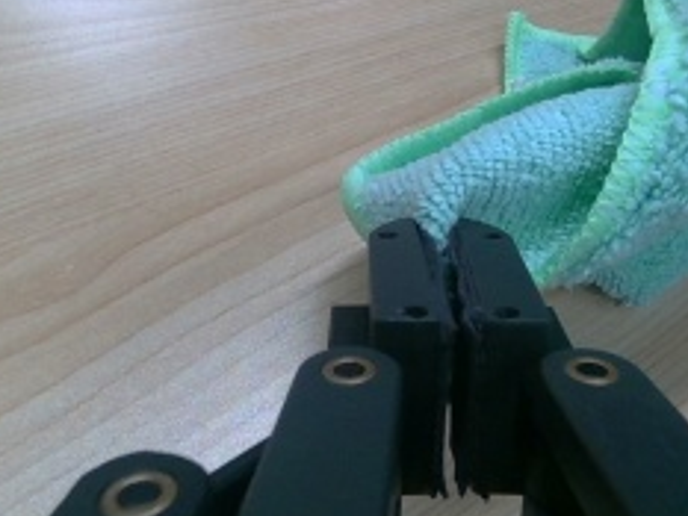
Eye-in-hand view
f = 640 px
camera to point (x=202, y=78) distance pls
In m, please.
0.214 m
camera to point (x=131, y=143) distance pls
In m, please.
0.195 m
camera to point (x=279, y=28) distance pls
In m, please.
0.233 m
